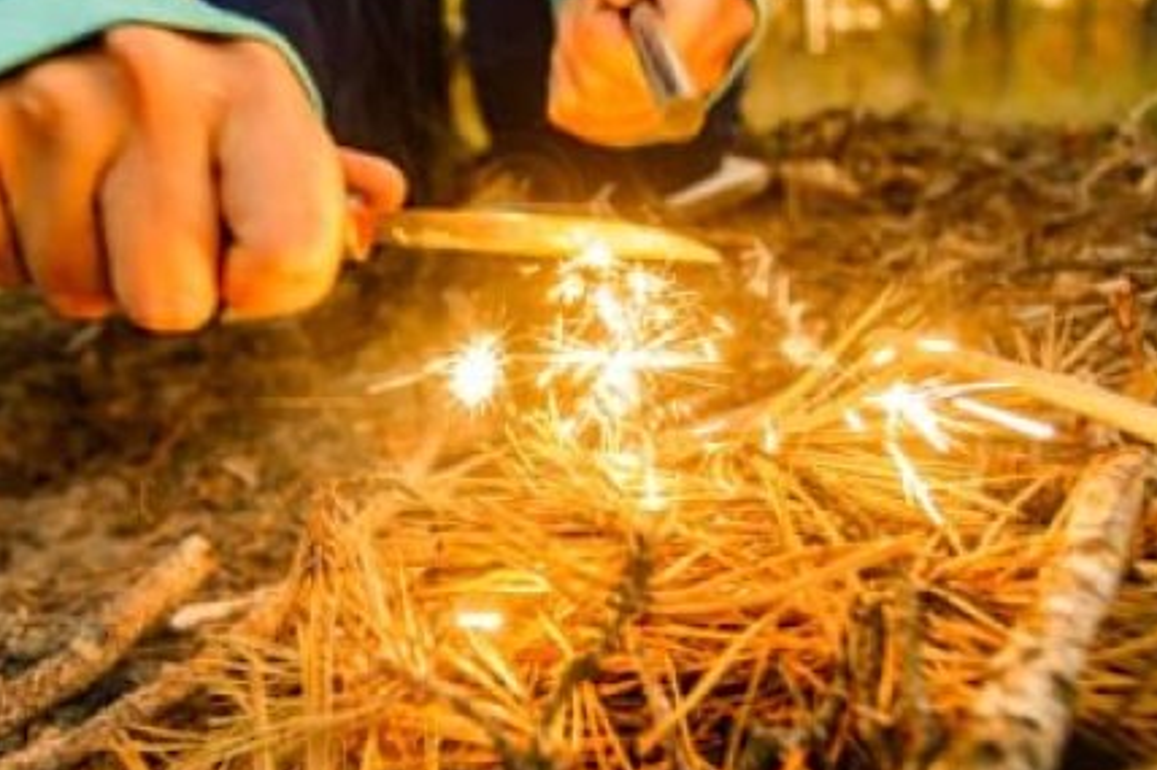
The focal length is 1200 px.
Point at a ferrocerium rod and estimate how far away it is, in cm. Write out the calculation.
Position in the image: (666, 71)
Edges: (636, 4), (690, 136)
Span in the image = √((690 − 636)² + (136 − 4)²) = 143 px
Physical span ≈ 4.1 cm
Depth = focal length × physical span ÷ span in the image = 1200 × 4.1 ÷ 143 = 34.4 cm
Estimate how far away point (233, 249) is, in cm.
24.1
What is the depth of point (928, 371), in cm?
27.9
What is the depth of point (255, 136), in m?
0.24
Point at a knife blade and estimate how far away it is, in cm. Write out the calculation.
Position in the image: (536, 236)
Edges: (377, 225), (720, 255)
Span in the image = √((720 − 377)² + (255 − 225)²) = 344 px
Physical span ≈ 8.7 cm
Depth = focal length × physical span ÷ span in the image = 1200 × 8.7 ÷ 344 = 30.3 cm
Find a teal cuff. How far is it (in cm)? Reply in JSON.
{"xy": [9, 28], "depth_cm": 23.3}
